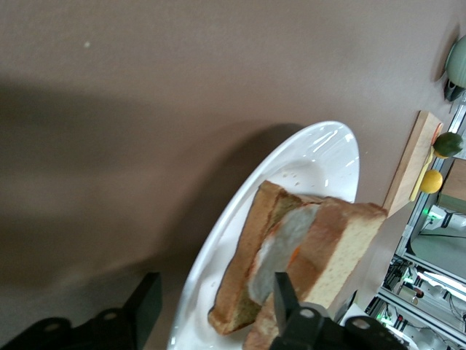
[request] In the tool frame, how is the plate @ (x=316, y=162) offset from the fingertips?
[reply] right 7.2 centimetres, up 7.0 centimetres and forward 5.9 centimetres
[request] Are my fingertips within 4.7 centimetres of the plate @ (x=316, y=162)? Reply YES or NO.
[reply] NO
